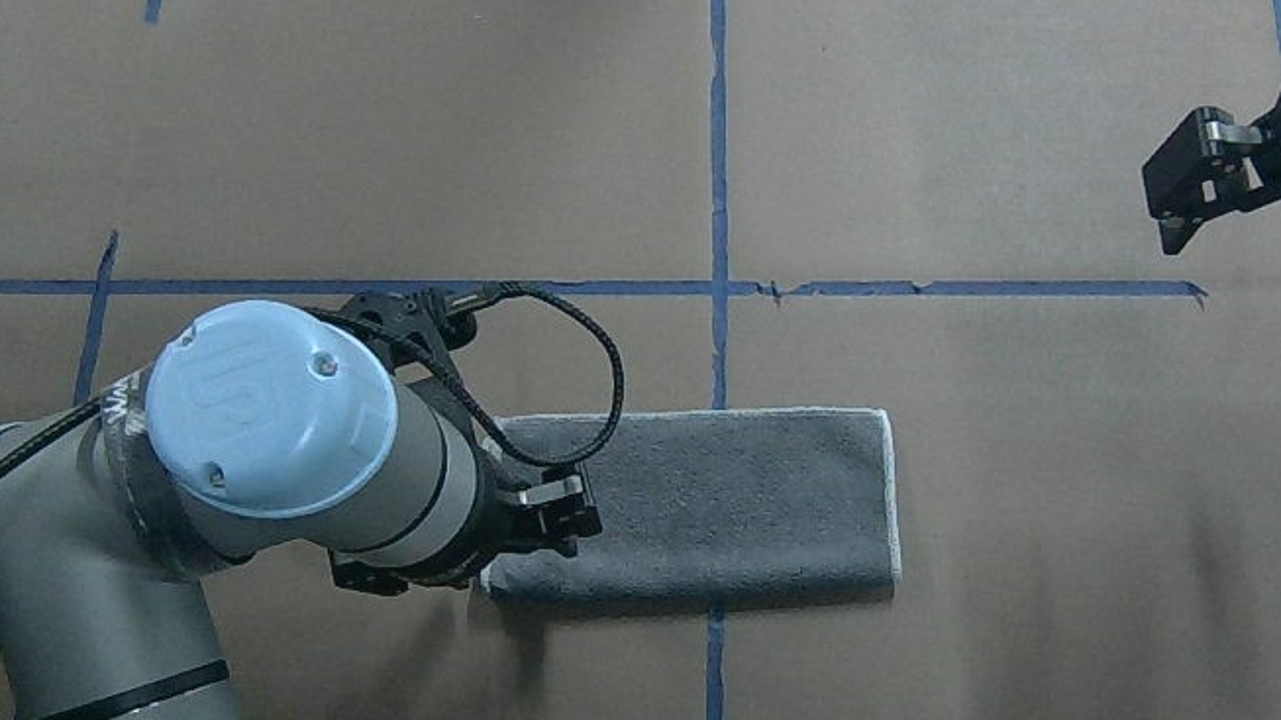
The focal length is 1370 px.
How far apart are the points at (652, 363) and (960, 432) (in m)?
0.201
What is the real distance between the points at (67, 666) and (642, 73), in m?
0.597
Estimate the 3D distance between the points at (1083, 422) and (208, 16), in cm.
66.8
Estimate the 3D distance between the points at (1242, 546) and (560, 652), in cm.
42.1
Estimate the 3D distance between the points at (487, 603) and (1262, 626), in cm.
46.3
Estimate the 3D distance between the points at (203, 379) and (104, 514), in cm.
6.8
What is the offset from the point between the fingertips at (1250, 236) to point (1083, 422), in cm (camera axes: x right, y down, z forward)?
-5.5, 9.6, 13.6
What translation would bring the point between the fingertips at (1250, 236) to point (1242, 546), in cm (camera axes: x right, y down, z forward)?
3.7, 17.2, 11.4
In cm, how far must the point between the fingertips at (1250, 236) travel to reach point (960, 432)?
21.5
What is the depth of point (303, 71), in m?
0.953
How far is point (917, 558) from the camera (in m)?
0.830
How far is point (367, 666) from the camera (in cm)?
80.6
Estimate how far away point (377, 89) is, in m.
0.945
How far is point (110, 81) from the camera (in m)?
0.945
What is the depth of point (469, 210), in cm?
92.2
